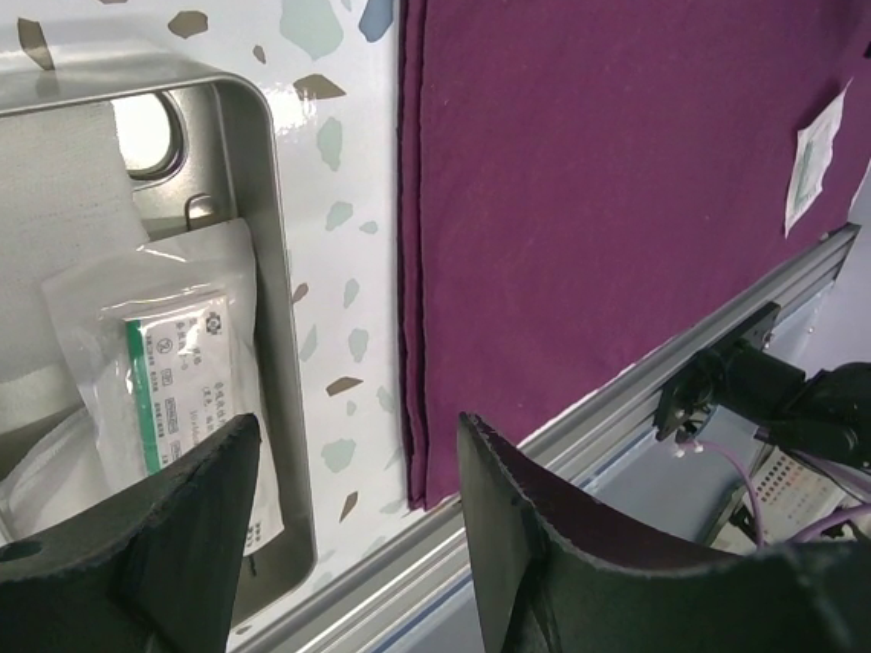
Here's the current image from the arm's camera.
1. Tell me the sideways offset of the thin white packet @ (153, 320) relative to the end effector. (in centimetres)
5.6 centimetres left
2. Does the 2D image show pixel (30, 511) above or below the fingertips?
below
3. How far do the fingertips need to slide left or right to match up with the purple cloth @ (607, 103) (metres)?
0.108 metres right
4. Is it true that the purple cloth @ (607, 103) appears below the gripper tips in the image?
no
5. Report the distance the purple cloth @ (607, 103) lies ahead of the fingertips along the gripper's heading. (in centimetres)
17.4 centimetres
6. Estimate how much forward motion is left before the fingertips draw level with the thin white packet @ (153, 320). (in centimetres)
2.7 centimetres
